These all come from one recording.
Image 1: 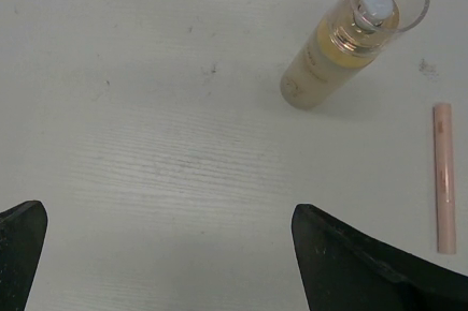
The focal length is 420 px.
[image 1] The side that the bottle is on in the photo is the right.
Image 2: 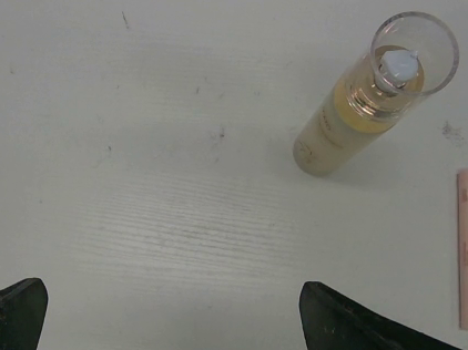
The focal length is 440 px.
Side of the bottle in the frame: right.
